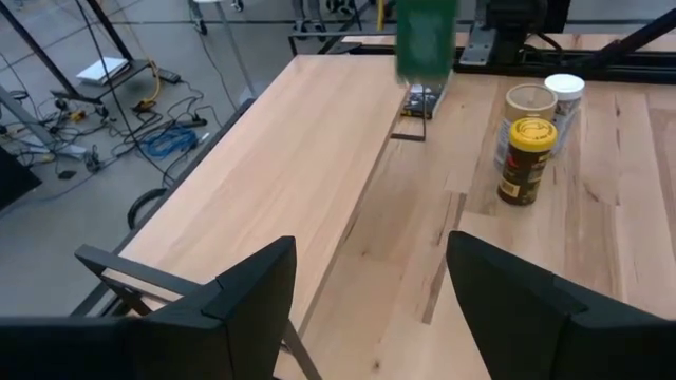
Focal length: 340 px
How long is the yellow-lidded spice jar seen at (531, 131) at its longest point? Use a full sentence. Answer: Along its longest axis, the yellow-lidded spice jar seen at (531, 131) measures 11.2 cm.
Estimate the camera's range to the yellow-lidded spice jar seen at (531, 131). Use a full sentence. Answer: In this image, the depth of the yellow-lidded spice jar seen at (531, 131) is roughly 38.0 cm.
